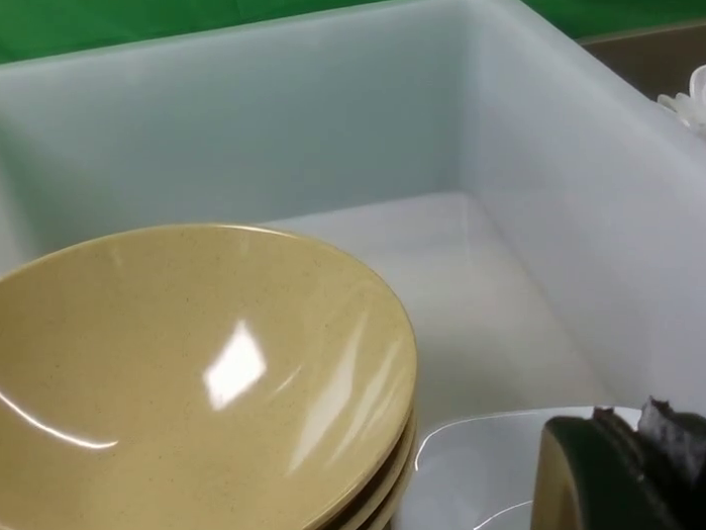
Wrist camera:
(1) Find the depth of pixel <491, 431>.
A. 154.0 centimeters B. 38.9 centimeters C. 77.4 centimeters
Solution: B.
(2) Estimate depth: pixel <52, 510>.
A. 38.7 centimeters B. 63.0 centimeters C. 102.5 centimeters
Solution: A.
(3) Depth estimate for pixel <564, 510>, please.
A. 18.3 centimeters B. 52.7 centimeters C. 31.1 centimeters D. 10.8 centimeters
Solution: D.
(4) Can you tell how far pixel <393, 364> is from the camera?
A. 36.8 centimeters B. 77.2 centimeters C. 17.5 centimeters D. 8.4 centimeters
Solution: A.
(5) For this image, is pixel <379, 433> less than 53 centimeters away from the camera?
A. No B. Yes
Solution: B.
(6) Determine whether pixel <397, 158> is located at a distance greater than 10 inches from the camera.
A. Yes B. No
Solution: A.
